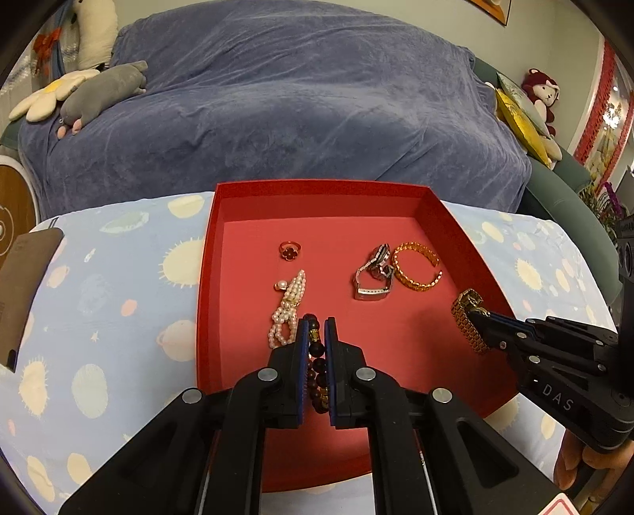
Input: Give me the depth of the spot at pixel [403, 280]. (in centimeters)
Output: 22.8 centimeters
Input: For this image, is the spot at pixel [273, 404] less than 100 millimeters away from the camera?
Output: yep
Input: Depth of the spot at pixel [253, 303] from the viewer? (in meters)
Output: 0.195 meters
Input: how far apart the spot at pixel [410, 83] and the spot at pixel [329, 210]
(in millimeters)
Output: 1056 millimeters
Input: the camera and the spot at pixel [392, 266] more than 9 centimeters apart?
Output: yep
